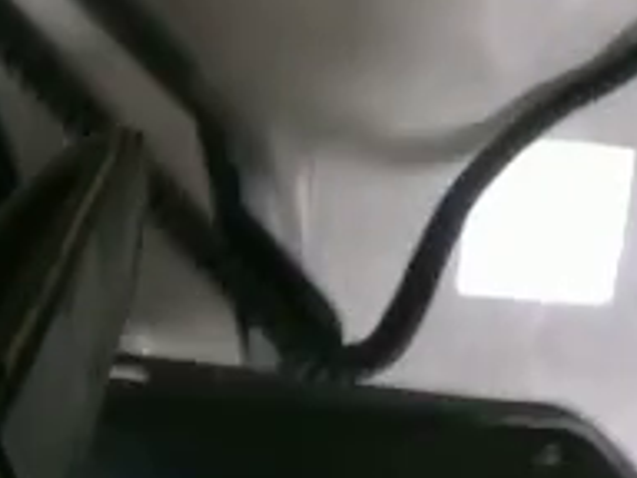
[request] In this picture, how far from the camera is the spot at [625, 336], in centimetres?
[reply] Roughly 84.0 cm from the viewpoint.
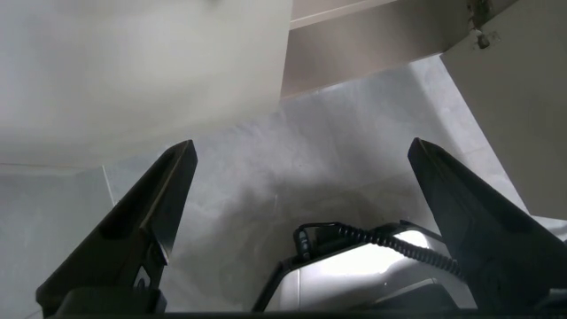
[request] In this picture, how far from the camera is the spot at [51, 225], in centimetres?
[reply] Roughly 49.1 cm from the viewpoint.
